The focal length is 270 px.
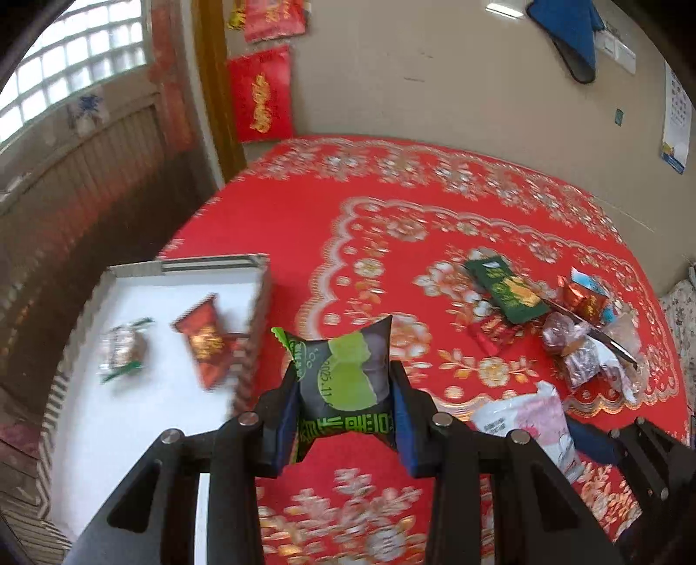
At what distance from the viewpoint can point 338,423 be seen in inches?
3.50

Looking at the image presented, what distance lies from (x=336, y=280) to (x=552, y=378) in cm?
23.1

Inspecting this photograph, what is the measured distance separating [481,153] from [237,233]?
578 mm

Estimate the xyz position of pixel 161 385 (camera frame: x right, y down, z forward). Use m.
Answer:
(-0.158, 0.074, 0.183)

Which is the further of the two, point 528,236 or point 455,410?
point 528,236

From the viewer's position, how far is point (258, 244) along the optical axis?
0.968 ft

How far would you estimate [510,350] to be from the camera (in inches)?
8.03

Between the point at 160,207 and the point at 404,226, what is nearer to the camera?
the point at 404,226

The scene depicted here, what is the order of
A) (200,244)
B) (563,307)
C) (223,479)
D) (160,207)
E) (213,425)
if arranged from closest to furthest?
(223,479) < (213,425) < (563,307) < (200,244) < (160,207)

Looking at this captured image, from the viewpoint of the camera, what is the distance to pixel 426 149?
0.497 m

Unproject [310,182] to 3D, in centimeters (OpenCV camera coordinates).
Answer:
(-5.2, -18.4, 39.0)

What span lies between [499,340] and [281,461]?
20.6cm

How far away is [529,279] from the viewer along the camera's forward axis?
0.257 meters

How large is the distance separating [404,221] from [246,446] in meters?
0.307

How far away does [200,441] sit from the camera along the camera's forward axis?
0.070 meters

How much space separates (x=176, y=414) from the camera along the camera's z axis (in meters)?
0.169

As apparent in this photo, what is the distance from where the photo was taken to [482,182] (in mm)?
405

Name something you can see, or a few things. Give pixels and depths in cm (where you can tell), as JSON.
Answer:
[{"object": "red flowered tablecloth", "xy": [392, 217], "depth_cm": 32.2}, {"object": "red packet", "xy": [205, 339], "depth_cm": 18.2}, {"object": "striped box", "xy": [144, 270], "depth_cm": 23.8}, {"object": "clear-wrapped snack", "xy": [124, 348]}, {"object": "dark green packet", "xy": [509, 291], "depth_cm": 22.0}]
